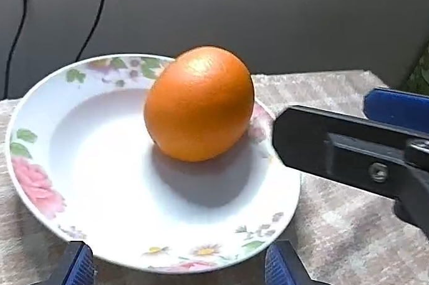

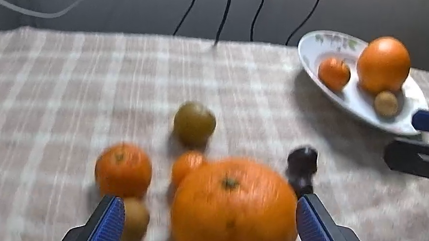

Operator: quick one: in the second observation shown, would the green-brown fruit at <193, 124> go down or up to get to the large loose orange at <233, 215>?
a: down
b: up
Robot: a
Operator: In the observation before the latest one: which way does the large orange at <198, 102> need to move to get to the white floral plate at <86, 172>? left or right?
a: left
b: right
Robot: a
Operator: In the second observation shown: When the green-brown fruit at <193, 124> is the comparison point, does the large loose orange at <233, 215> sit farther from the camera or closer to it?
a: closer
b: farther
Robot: a
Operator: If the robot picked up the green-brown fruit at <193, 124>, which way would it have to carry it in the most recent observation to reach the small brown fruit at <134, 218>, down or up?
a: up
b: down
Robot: b
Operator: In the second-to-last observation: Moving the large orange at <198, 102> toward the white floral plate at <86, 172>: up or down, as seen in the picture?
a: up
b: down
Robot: b
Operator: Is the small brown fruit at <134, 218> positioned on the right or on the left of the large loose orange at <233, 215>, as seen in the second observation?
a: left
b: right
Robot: a
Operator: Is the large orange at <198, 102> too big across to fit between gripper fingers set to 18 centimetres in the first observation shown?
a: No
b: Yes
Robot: a
